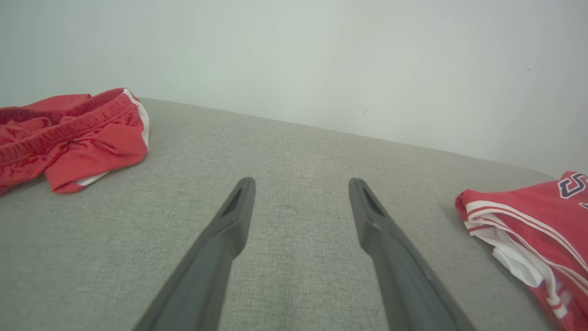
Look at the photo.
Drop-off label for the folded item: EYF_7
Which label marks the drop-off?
EYF_7
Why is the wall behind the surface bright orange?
It isn't orange; it's pale, nearly white.
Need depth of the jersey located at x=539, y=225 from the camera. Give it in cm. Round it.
Roughly 21 cm from the viewpoint.
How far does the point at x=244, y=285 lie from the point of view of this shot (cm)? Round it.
16 cm or so.
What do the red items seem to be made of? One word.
Fabric
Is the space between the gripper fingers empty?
Yes, nothing is held between the fingers.
